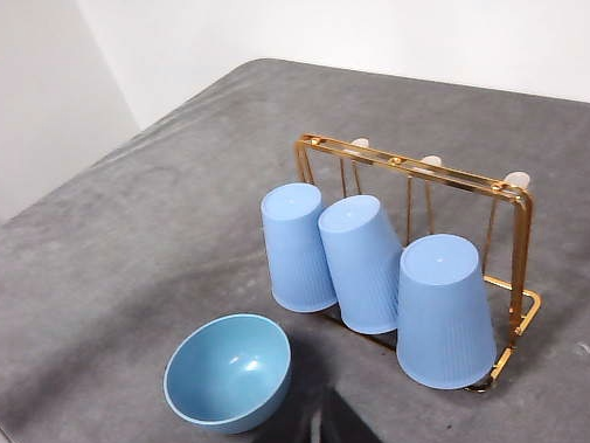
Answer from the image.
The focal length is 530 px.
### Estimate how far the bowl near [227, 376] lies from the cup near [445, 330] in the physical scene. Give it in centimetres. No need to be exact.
I get 24 cm.

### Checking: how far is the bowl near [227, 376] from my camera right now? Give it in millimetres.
About 535 mm.

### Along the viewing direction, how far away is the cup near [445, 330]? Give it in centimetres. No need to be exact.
I'd say 39 cm.

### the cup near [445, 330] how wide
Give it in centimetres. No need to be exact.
It measures about 7 cm.

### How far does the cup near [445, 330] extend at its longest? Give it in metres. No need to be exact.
Around 0.13 m long.

